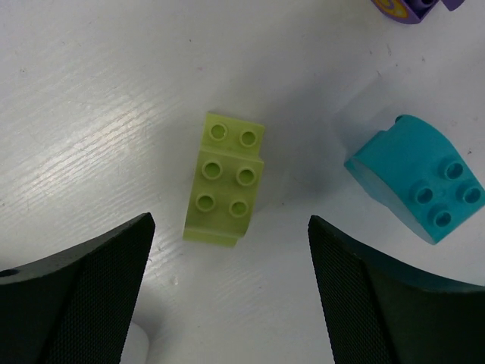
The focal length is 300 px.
Operator: Putting the teal lego @ <420, 178> into the spot the lime-green lego @ <225, 180> currently occupies means moving it which way in the image, left or right?
Robot: left
Operator: If the arm must stay on the far side of the lime-green lego @ <225, 180> from the teal lego @ <420, 178>, which side of the lime-green lego @ <225, 180> should it be on, left or right?
Robot: left
